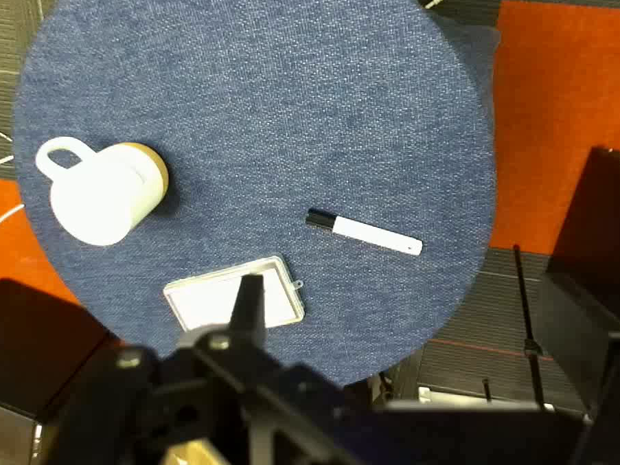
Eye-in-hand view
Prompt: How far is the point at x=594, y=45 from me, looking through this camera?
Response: About 124.1 cm from the camera.

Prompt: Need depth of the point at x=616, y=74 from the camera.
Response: Roughly 125.9 cm from the viewpoint.

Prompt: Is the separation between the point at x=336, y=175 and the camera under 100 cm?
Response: Yes.

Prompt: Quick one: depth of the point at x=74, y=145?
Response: About 56.3 cm.

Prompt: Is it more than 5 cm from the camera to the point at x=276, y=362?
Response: Yes.

